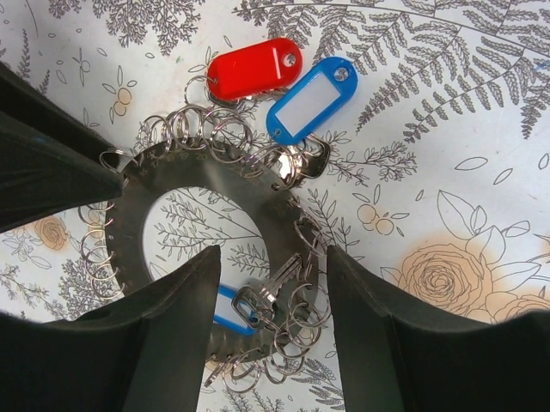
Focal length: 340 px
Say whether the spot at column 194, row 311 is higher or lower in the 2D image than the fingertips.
In the 2D image, the spot at column 194, row 311 appears lower than the fingertips.

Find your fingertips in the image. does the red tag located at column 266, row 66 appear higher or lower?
In the image, the red tag located at column 266, row 66 appears higher than the fingertips.

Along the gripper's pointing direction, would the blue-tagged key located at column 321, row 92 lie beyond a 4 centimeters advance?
yes

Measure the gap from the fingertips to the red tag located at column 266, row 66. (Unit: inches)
3.4 inches from the fingertips.

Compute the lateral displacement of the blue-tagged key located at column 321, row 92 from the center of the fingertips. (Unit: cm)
My estimate is 2.3 centimeters to the right.

